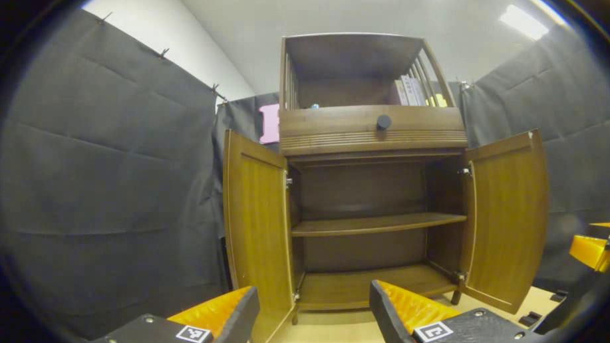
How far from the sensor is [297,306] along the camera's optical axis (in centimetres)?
57.0

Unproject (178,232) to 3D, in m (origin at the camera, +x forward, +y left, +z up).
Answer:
(1.331, 0.948, -0.506)

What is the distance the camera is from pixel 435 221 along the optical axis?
56.4 centimetres

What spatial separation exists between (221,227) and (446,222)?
179.6 cm

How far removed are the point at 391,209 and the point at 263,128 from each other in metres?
1.460

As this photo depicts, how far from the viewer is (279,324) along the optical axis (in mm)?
440

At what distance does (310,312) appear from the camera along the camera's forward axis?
2.033ft

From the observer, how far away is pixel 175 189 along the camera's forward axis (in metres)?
1.418

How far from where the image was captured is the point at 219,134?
2.047 meters

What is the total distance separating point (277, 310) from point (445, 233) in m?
0.699

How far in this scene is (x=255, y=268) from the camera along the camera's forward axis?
15.94 inches

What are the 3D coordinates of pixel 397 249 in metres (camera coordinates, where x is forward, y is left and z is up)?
(0.904, -0.451, -0.430)

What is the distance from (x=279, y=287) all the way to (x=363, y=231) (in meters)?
0.304

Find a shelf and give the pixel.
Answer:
(378, 223)

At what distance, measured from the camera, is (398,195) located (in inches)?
36.89
